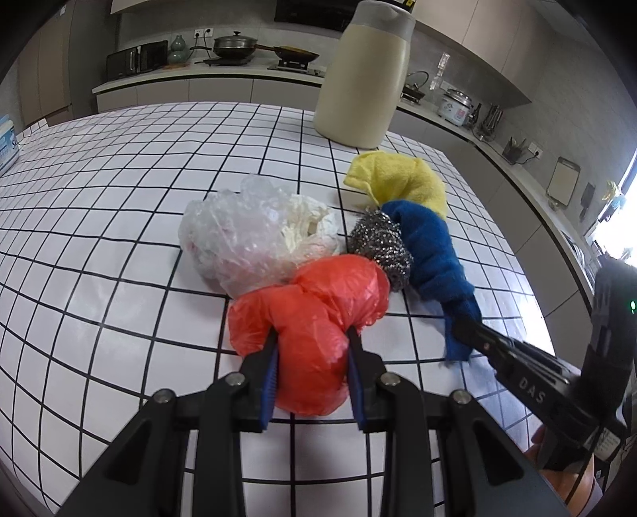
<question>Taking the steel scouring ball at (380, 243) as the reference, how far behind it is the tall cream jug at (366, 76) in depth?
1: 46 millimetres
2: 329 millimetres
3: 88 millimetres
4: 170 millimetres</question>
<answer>3: 88 millimetres</answer>
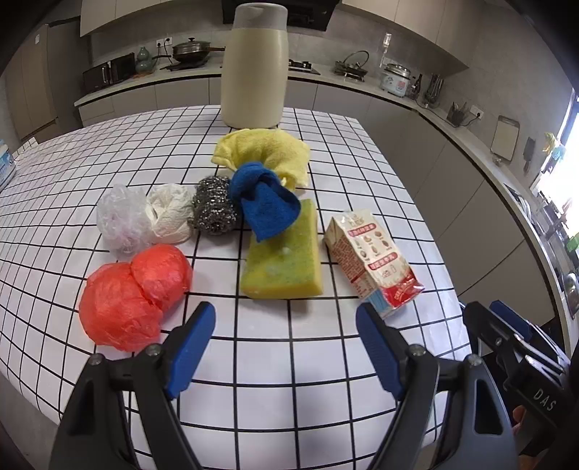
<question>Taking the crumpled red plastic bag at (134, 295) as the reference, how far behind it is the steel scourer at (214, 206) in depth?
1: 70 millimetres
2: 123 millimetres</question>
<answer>1: 70 millimetres</answer>
